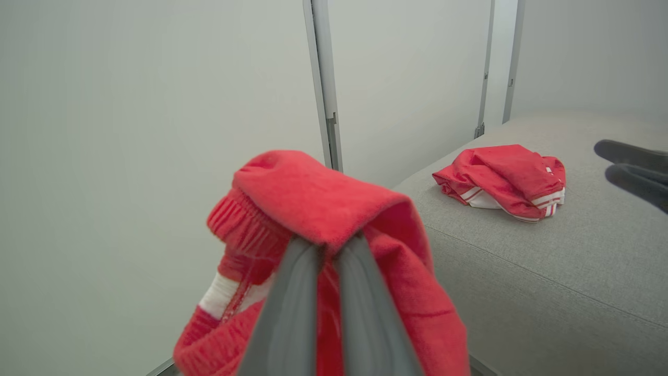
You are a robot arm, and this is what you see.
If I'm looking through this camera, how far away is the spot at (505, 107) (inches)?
Somewhere near 52.4 in.
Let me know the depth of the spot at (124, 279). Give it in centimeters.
48.4 cm or so.
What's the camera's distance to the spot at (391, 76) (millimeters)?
Somewhere near 882 mm.
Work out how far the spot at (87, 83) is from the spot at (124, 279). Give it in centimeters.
Just about 36.3 cm.
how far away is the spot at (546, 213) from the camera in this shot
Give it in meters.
Roughly 0.412 m from the viewpoint.
